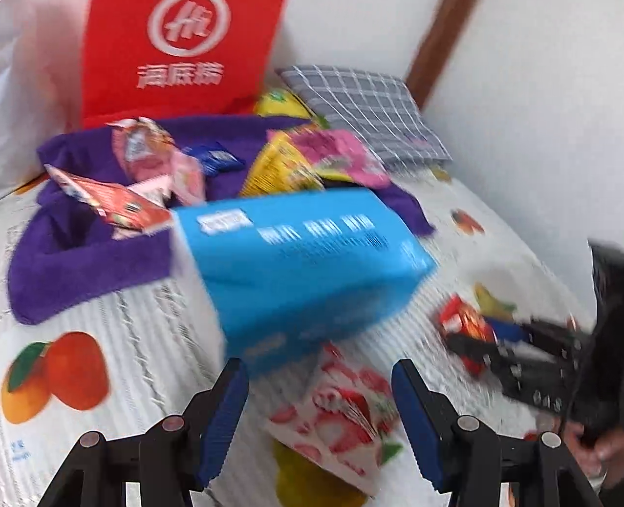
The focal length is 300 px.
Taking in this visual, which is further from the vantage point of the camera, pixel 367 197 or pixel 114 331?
pixel 367 197

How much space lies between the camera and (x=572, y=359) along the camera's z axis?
0.157m

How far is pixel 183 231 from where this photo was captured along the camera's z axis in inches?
5.67

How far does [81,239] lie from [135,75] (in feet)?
0.623

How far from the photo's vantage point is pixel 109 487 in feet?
0.145

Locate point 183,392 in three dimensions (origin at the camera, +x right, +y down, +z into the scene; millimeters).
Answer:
(-69, 72, 138)

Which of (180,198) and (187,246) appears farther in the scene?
(180,198)

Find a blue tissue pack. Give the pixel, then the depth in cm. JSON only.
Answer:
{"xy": [296, 266], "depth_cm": 14.6}

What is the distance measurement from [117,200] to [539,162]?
0.721m

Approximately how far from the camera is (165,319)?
6.53 inches

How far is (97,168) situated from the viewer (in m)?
0.245

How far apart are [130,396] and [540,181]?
0.746m

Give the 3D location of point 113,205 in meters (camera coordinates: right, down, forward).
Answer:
(-0.134, -0.036, 0.171)

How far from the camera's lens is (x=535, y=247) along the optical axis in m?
0.552

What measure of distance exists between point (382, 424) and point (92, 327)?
0.179 m

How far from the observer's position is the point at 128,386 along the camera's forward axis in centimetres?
12.8

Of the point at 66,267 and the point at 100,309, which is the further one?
the point at 100,309

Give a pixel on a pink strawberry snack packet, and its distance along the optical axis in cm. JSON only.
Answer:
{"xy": [340, 418], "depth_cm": 13.4}

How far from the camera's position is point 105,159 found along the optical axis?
253 millimetres
